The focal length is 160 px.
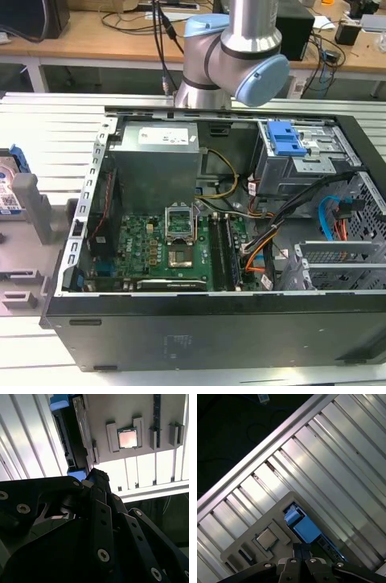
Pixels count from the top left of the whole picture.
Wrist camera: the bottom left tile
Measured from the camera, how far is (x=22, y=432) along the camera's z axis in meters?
0.300

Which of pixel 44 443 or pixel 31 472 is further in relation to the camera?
pixel 31 472

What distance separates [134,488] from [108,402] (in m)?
0.194

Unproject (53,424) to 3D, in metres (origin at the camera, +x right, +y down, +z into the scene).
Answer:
(-0.079, -0.123, 0.293)

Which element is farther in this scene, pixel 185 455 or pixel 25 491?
pixel 185 455

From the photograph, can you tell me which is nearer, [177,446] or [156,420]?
[156,420]

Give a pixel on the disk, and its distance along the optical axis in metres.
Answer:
(69, 437), 0.154 metres

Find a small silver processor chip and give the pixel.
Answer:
(128, 438)

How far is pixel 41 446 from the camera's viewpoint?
1.036ft

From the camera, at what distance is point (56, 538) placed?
0.231ft

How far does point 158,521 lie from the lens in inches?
60.66

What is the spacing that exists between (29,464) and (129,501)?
0.248 meters

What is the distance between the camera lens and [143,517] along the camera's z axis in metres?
0.117

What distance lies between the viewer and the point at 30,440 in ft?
1.014

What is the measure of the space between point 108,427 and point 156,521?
4.781 ft

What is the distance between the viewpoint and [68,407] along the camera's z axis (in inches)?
5.45

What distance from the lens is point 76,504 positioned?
0.110 metres

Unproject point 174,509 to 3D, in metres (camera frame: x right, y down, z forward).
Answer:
(0.738, 0.199, 1.472)

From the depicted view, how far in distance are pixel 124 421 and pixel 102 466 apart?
10.0 cm
